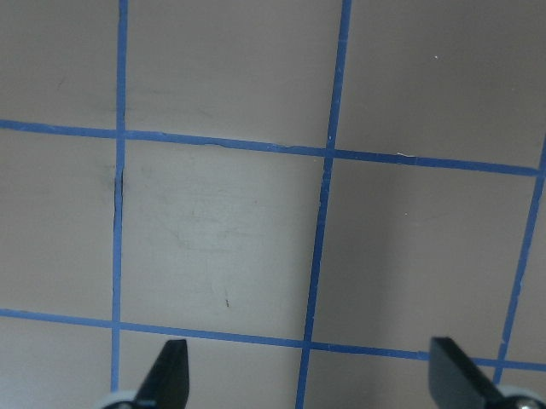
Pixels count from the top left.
camera range to the point at [122, 189]:
18.3 inches.
distance from camera to the point at [497, 321]:
18.8 inches.
the point at [239, 130] distance from lens:
17.7 inches.
sensor-to-point at [321, 174] distance:
17.9 inches.
distance from camera to the point at [221, 388]:
20.0 inches.
viewer distance to the point at [491, 213]:
18.0 inches.
